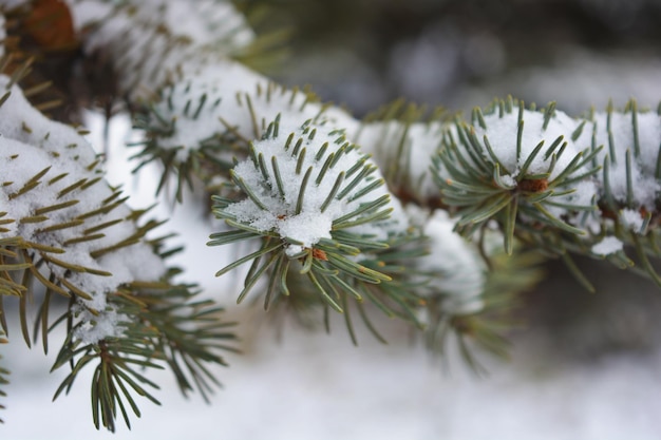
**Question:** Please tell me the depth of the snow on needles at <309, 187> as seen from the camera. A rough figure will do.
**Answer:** Around 8 inches.

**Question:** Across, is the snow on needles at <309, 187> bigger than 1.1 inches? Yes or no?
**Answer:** Yes.

